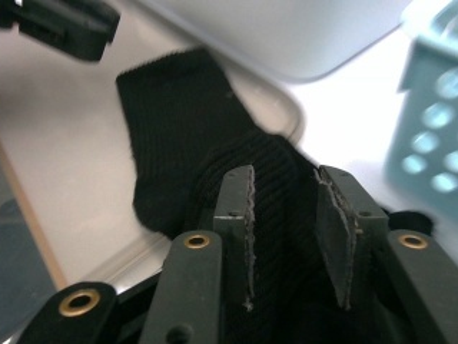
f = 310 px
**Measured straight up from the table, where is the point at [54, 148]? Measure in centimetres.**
About 0 cm

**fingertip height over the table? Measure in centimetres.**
About 4 cm

